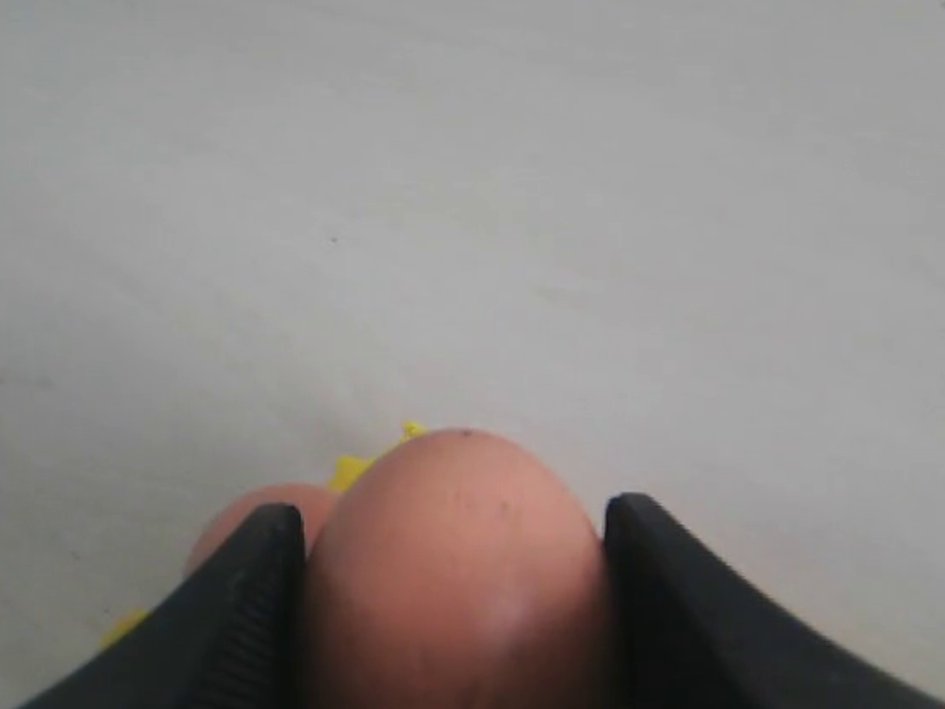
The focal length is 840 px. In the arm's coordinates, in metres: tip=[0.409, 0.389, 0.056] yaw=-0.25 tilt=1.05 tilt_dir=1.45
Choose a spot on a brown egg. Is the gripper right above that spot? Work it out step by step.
Brown egg: pixel (458, 609)
Where the gripper would land: (452, 563)
Offset right in the image ≈ 0.005 m
Offset up in the image ≈ -0.015 m
Image right, in the arm's axes = (cos(yaw), sin(yaw)) = (cos(-0.25), sin(-0.25)) = (0.969, -0.247)
Image up, in the arm's axes = (-sin(yaw), cos(yaw)) = (0.247, 0.969)
Move = offset right × image right + offset up × image up = 0.005 × (0.969, -0.247) + (-0.015) × (0.247, 0.969) = (0.001, -0.016) m
Goal = tip + move = (0.409, 0.389) + (0.001, -0.016) = (0.410, 0.373) m
Length of the move = √(0.001² + (-0.016)²) = 0.016 m
Lined up (within 0.02 m)? 0.016 < 0.02, so yes
